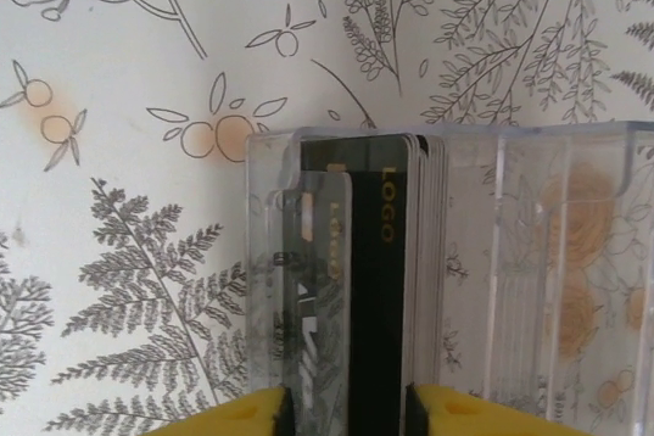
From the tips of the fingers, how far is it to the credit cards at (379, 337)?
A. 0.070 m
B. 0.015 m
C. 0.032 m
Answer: B.
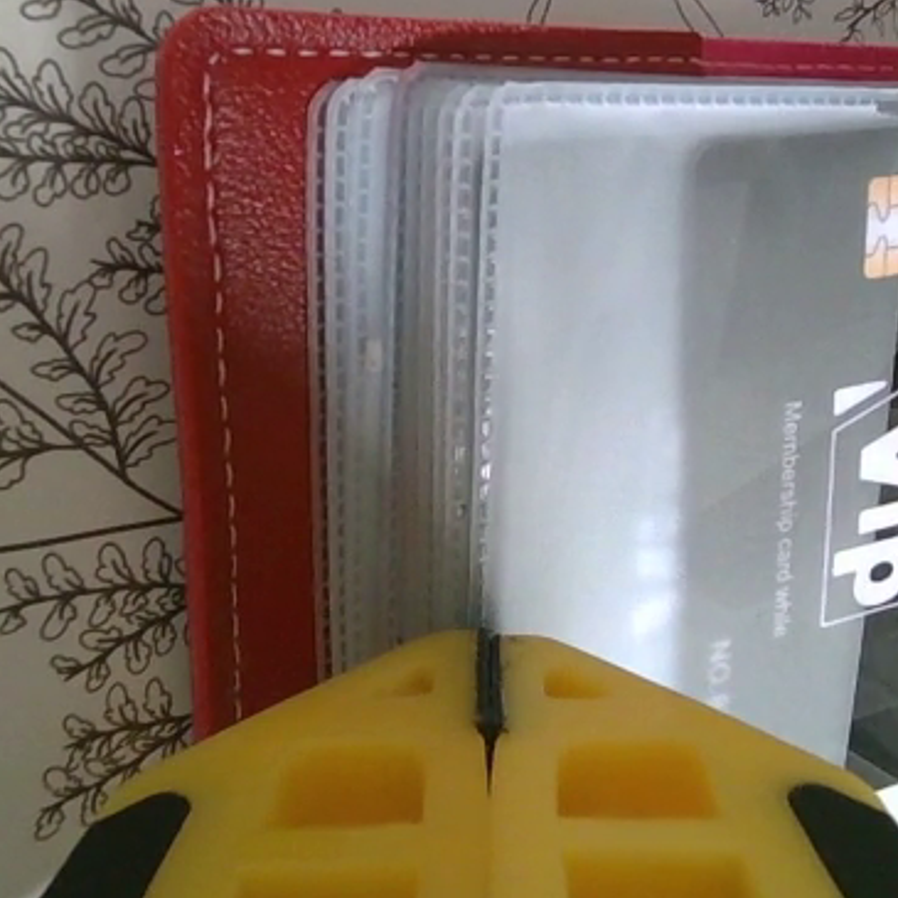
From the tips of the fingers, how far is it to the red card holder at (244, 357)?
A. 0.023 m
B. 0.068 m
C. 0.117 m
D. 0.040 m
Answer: D.
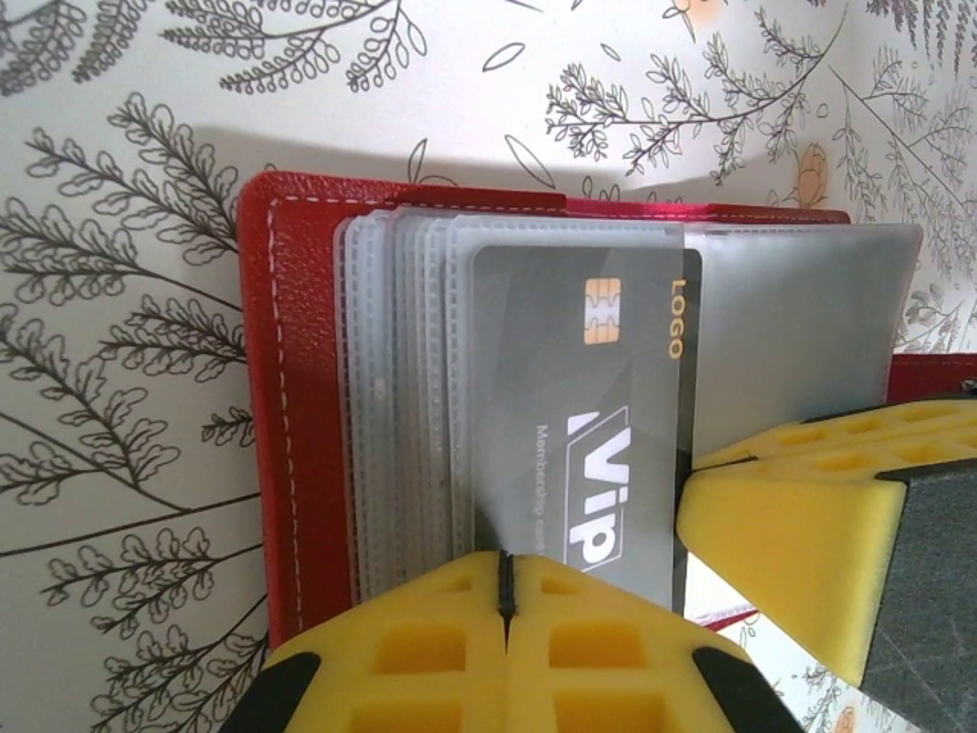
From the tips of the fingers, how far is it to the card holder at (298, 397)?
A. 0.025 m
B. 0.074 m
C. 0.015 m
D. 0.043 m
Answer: D.
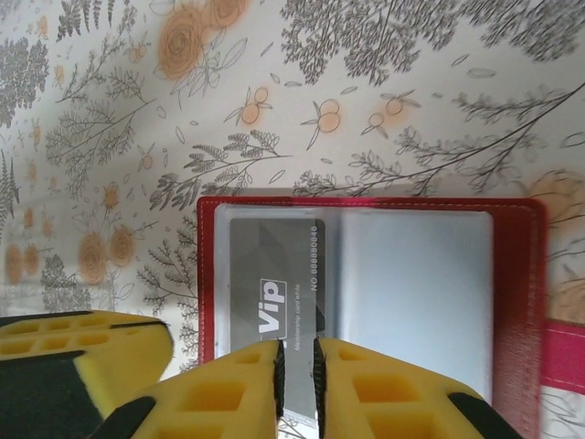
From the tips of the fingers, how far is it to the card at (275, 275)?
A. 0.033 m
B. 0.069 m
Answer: B.
